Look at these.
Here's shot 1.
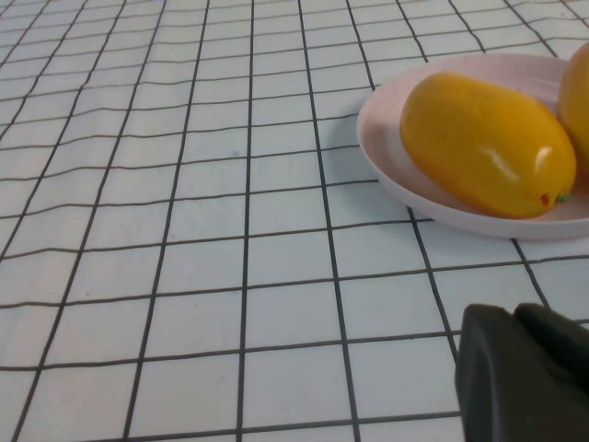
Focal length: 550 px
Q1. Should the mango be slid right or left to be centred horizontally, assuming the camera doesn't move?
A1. left

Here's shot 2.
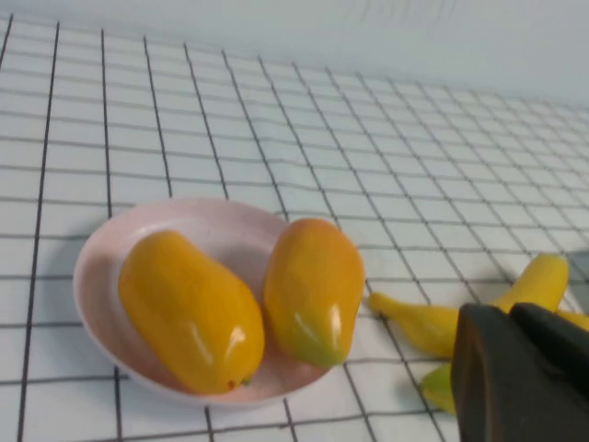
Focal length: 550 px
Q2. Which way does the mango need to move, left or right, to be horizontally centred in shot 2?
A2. right

